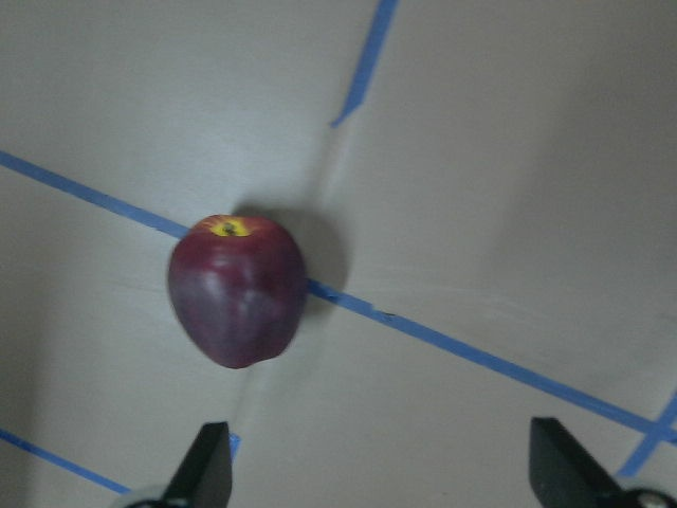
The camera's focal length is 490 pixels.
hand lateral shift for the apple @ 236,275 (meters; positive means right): -0.067
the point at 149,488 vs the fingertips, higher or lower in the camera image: lower
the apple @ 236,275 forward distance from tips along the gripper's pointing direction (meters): 0.102
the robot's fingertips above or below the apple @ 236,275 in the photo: below
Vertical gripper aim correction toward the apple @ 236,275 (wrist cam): up
